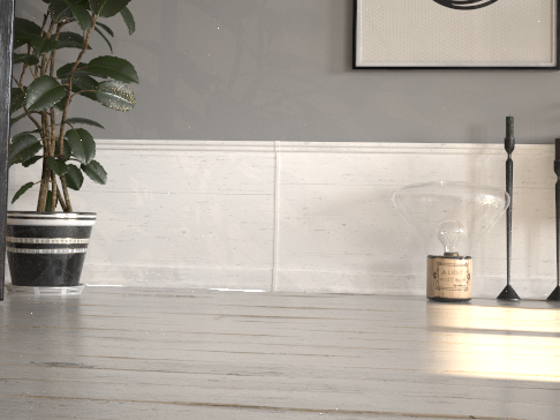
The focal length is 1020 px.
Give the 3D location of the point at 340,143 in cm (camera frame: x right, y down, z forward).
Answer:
(24, -26, 405)

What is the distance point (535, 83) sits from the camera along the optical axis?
13.0ft

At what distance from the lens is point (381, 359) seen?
221 centimetres

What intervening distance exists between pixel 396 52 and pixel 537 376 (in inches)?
87.1

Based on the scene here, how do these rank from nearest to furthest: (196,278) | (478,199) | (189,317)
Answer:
1. (189,317)
2. (478,199)
3. (196,278)

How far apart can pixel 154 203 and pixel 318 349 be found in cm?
194

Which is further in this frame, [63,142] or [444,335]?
[63,142]

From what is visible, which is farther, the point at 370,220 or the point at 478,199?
the point at 370,220

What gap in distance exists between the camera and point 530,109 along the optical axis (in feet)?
13.1

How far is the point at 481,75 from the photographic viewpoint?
4004 millimetres

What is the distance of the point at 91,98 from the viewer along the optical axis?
4.01 meters

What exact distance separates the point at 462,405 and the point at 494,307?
6.34ft

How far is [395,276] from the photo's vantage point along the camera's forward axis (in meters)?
4.03

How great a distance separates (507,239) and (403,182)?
1.52 feet

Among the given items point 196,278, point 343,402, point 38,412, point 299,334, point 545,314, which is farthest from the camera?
point 196,278

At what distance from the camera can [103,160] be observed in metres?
4.22

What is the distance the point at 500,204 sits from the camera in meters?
3.63

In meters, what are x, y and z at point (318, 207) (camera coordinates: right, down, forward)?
(0.15, -0.01, 4.09)

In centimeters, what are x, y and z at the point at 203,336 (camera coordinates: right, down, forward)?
(-19, 31, 256)

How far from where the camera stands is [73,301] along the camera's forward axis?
134 inches

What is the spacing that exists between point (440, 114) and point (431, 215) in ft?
1.91

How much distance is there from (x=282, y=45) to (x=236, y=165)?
523 mm

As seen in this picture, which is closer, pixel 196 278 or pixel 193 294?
pixel 193 294
